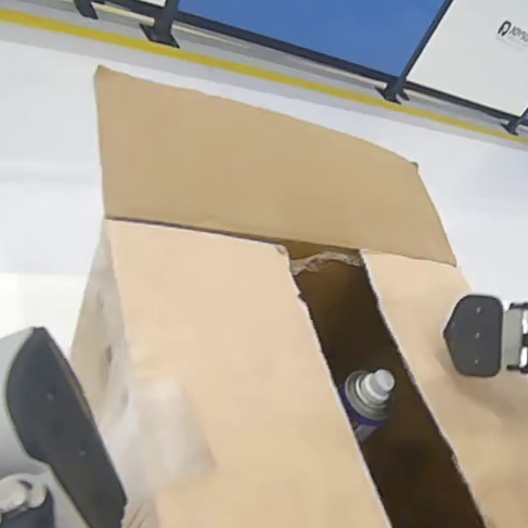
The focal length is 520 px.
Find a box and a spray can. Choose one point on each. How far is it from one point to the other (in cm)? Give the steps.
Box: at (270, 256), depth ≈ 35.8 cm
Spray can: at (366, 390), depth ≈ 38.5 cm
Offset in the image plane ≈ 11.8 cm
Depth offset = 38.5 − 35.8 = 2.7 cm
Total distance = √(offset in the image plane² + depth offset²) = √(11.8² + 2.7²) = 12.1 cm
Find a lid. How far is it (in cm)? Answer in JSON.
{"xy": [183, 156], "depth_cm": 35.7}
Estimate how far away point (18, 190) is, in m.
1.315
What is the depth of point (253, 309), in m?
0.318
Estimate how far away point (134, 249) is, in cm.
29.9
